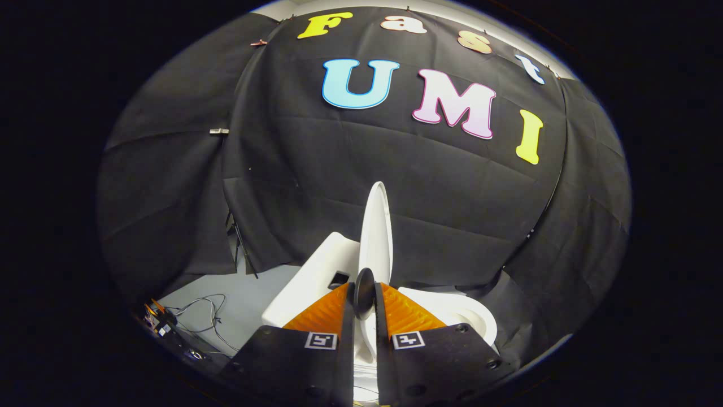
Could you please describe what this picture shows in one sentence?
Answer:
A wide fisheye view shows a gripper with orange fingers in front of a white toilet with its lid raised, with black cloth behind it bearing colourful letters that read "Fast UMI".
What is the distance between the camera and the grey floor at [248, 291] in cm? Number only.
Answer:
104
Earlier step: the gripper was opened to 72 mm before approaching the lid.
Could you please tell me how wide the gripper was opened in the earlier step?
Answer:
72 mm
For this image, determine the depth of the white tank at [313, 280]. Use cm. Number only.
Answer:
38
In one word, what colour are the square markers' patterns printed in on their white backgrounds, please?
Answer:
Black
